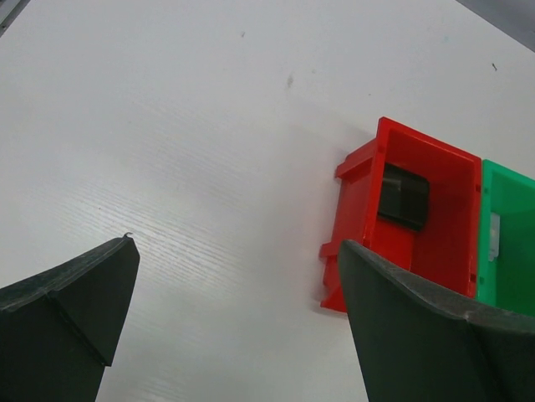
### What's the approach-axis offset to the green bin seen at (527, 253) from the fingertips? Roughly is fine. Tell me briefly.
The green bin: 133 mm.

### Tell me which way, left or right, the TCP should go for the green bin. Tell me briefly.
right

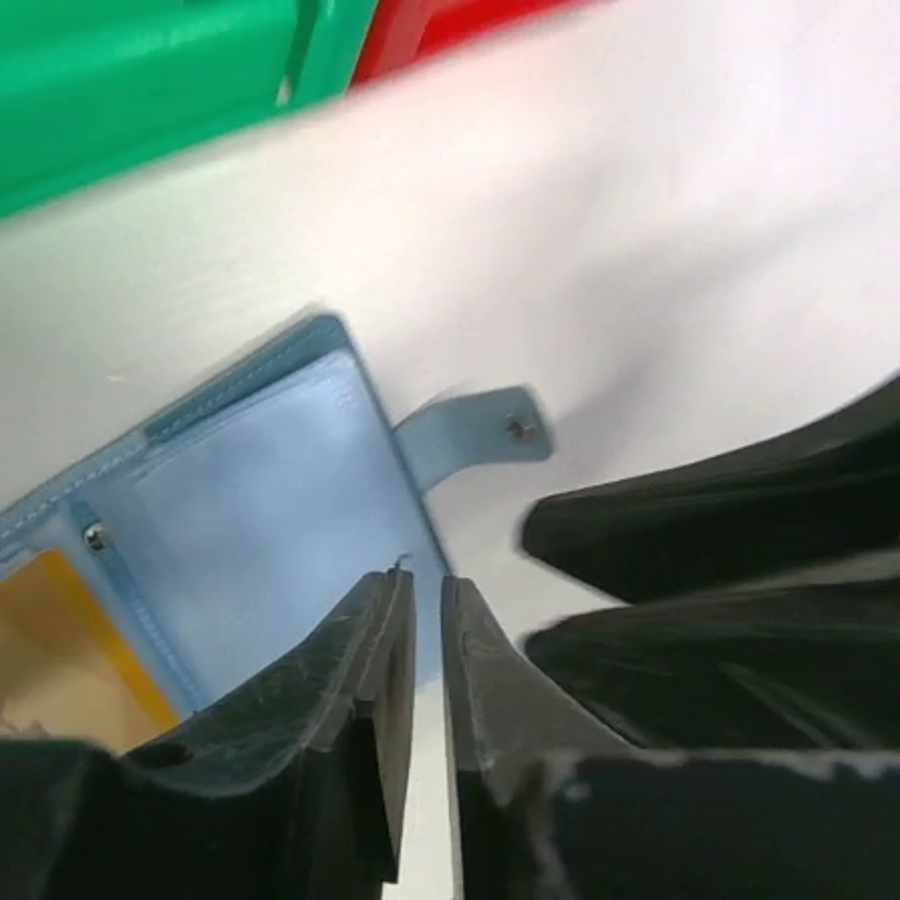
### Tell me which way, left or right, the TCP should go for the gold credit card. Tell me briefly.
left

